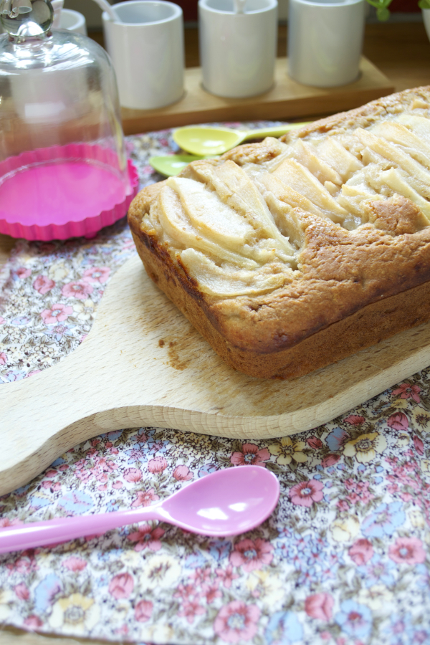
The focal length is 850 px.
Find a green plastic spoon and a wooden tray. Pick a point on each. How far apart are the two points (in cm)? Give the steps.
Green plastic spoon: at (223, 138), depth ≈ 64.5 cm
Wooden tray: at (261, 104), depth ≈ 68.6 cm
Difference in the image plane ≈ 4.8 cm
Depth difference = 68.6 − 64.5 = 4.1 cm
Straight-line distance = √(difference in the image plane² + depth difference²) = √(4.8² + 4.1²) = 6.3 cm
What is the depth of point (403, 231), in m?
0.443
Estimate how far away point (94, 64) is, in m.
0.546
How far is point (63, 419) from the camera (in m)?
0.420
